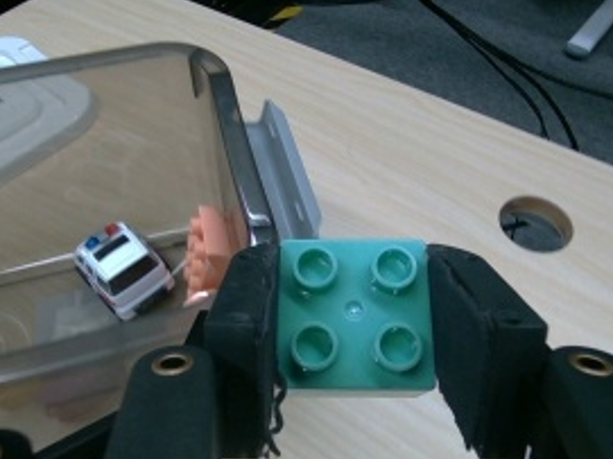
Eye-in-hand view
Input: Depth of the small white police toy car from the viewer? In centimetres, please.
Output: 27.4 cm
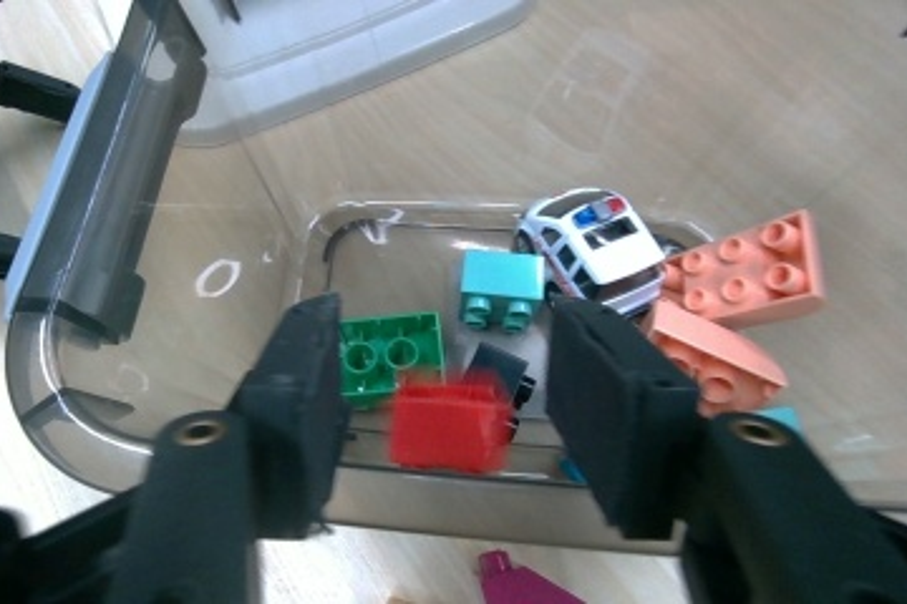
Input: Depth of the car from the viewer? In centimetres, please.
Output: 21.1 cm
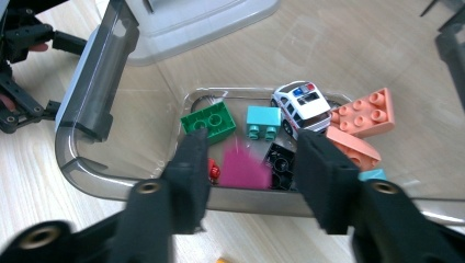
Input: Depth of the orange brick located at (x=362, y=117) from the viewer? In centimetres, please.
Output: 20.8 cm
